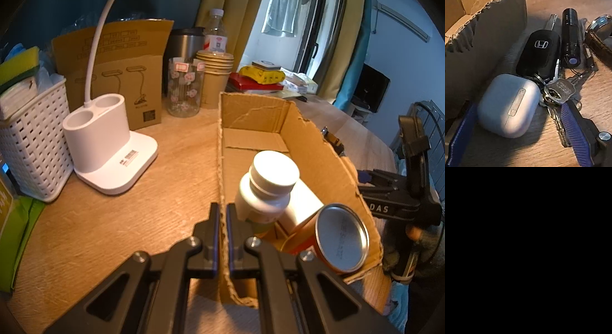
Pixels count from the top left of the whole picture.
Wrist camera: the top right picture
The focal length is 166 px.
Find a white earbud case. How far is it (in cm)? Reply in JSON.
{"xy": [509, 105], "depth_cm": 12.2}
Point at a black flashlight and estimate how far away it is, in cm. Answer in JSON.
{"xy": [571, 38], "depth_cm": 17.1}
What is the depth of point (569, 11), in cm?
20.2
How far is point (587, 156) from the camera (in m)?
0.064
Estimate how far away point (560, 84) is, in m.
0.144
